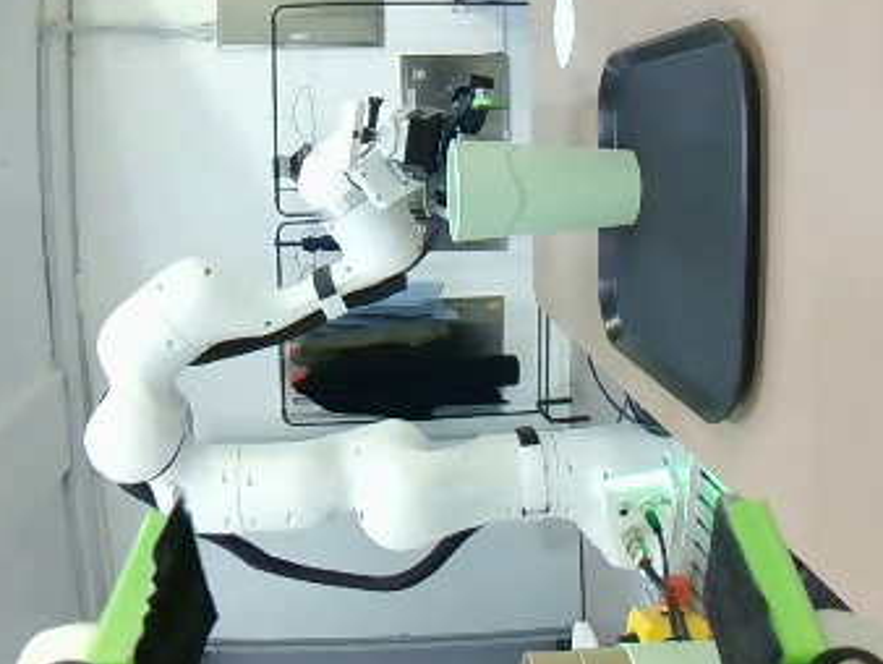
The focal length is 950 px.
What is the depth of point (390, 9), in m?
4.386
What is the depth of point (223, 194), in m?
4.367
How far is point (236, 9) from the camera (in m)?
4.316
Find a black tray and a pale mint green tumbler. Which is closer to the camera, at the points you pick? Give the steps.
Black tray: pixel (677, 92), depth ≈ 67.1 cm
Pale mint green tumbler: pixel (510, 189), depth ≈ 76.4 cm
Depths: 67.1 < 76.4
Closer: black tray
